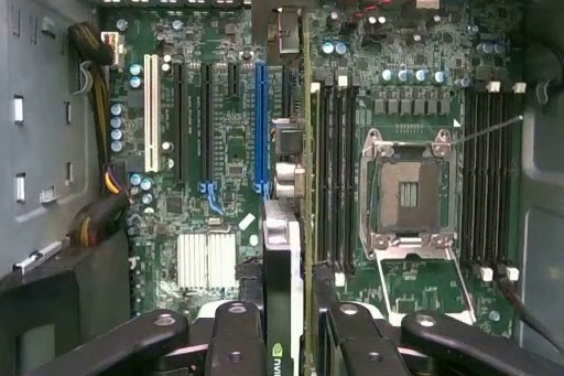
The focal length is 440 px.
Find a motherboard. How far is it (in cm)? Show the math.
Location: (408, 77)
Opposite edges: (112, 155), (517, 158)
Apparent span = √((517 − 112)² + (158 − 155)²) = 405 px
True span ≈ 31.5 cm
Distance = focal length × true span / apparent span = 440 × 31.5 / 405 = 34.2 cm
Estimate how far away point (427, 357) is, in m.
0.09
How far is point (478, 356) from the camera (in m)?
0.09
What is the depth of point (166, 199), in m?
0.33
